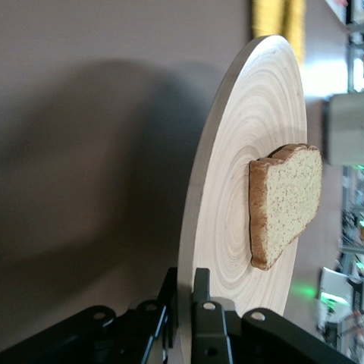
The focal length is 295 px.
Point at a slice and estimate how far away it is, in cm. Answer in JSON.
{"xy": [286, 202], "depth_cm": 27.9}
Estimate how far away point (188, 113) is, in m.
0.30
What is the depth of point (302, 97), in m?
0.30
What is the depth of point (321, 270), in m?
1.11
